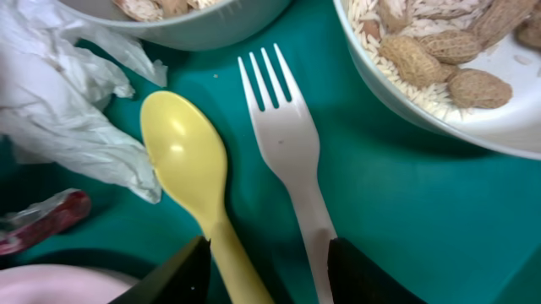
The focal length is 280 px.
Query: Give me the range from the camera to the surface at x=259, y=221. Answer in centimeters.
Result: Roughly 12.2 centimeters
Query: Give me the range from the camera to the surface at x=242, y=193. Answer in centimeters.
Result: Roughly 12.4 centimeters
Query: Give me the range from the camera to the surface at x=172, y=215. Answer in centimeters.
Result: Roughly 12.8 centimeters
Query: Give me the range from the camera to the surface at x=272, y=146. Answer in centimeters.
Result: Roughly 11.9 centimeters
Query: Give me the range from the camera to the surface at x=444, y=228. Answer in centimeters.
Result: Roughly 11.1 centimeters
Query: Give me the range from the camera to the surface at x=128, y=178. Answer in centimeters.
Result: Roughly 12.3 centimeters
